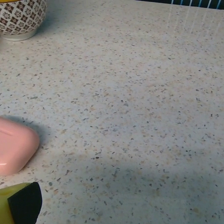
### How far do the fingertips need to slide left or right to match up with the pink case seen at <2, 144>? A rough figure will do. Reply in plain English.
It's 4 in to the left.

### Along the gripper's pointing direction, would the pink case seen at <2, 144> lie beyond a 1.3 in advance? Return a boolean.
True

